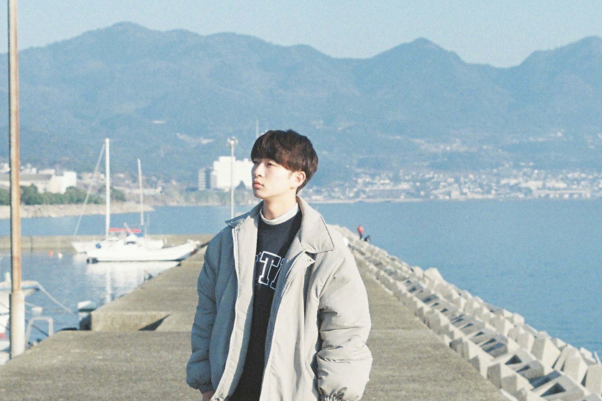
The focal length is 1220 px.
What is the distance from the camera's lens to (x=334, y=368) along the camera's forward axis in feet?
11.8

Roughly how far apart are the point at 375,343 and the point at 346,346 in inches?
287

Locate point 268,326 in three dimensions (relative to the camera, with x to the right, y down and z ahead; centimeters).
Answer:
(-9, 37, 360)

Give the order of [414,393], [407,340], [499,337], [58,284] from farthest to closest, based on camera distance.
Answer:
1. [58,284]
2. [499,337]
3. [407,340]
4. [414,393]

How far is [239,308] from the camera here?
3643 mm

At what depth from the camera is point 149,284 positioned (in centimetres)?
1822

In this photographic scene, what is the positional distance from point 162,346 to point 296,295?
23.4 feet

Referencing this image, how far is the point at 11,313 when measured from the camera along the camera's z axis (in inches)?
456

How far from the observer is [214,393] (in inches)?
145

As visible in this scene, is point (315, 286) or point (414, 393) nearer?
point (315, 286)

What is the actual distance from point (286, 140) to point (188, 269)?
1806 centimetres

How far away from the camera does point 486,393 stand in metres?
8.13

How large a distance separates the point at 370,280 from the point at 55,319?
1347 centimetres

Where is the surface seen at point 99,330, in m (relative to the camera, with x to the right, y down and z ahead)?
(-2.09, 1.35, 12.76)

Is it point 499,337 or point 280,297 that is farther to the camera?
point 499,337

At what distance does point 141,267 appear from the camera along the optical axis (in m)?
56.2

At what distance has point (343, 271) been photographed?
3582 mm

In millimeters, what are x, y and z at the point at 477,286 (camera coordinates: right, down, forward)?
(7264, 3559, 50729)

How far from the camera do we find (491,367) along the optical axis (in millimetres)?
9516

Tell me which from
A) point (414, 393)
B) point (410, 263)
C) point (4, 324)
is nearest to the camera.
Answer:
point (414, 393)

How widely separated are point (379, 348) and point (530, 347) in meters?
3.78

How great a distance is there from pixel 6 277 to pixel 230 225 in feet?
121
